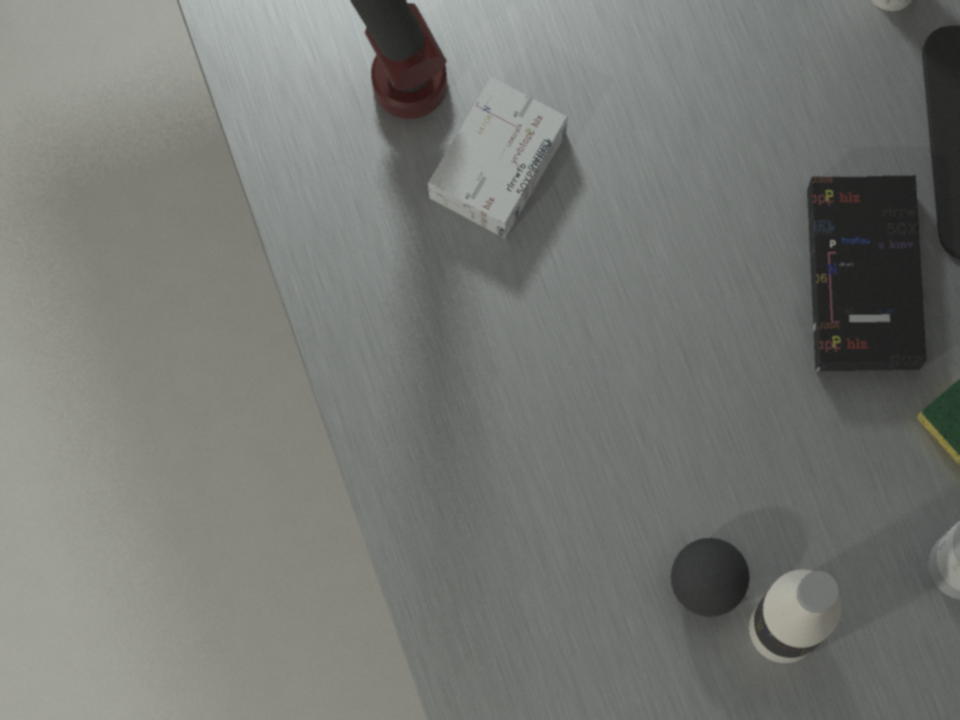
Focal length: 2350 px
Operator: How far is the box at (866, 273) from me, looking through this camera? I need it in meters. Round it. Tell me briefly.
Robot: Approximately 2.0 m.
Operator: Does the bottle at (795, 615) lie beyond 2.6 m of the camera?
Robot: Nope.
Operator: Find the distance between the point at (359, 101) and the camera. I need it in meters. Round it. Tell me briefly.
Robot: About 2.1 m.
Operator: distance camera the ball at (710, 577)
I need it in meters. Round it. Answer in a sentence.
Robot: The depth is 2.0 m.
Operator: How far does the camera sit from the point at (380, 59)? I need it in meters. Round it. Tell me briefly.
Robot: About 2.0 m from the camera.
